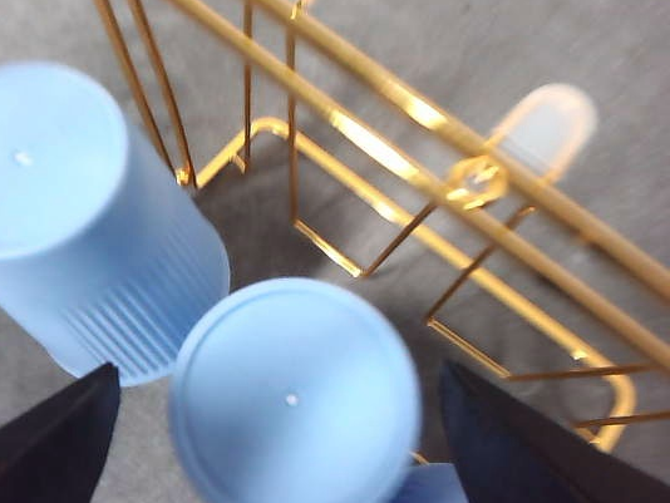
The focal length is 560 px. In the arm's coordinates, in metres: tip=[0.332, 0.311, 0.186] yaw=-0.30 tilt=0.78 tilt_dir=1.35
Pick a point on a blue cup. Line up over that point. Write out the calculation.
Blue cup: at (55, 205)
Spot straight below the gripper: (284, 383)
Gap right in the image ≈ -0.055 m
Gap up in the image ≈ 0.042 m
Image right, in the arm's axes = (cos(yaw), sin(yaw)) = (cos(-0.30), sin(-0.30)) = (0.955, -0.296)
Image up, in the arm's axes = (-sin(yaw), cos(yaw)) = (0.296, 0.955)
Move = gap right * image right + gap up * image up = -0.055 * (0.955, -0.296) + 0.042 * (0.296, 0.955) = (-0.040, 0.056) m
New position = tip + move = (0.332, 0.311) + (-0.040, 0.056) = (0.292, 0.367) m
Distance to move = sqrt((-0.040)^2 + 0.056^2) = 0.069 m
Lined up before moving (within 0.02 m)? 0.069 >= 0.02, so no
